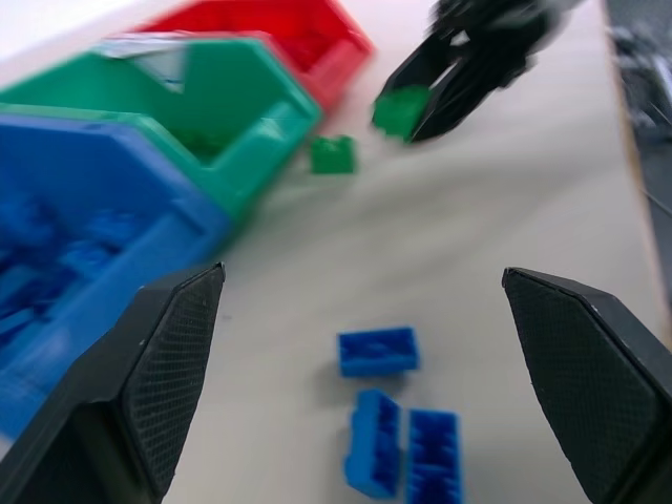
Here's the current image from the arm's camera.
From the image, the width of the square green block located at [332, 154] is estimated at 3.0 centimeters.
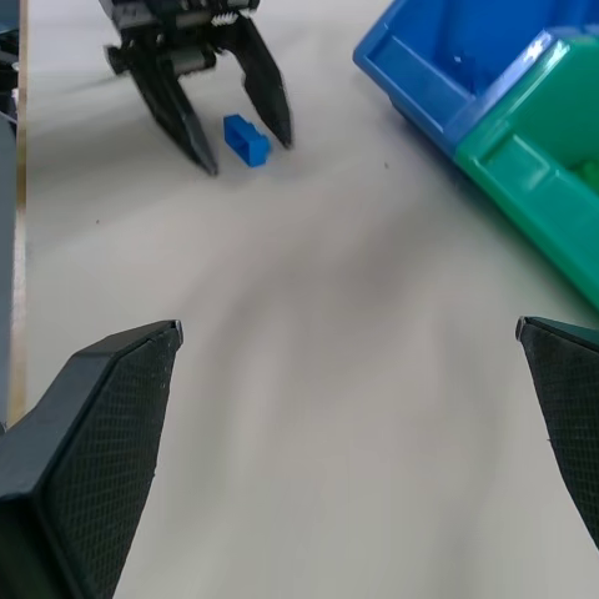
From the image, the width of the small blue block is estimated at 1.7 centimeters.
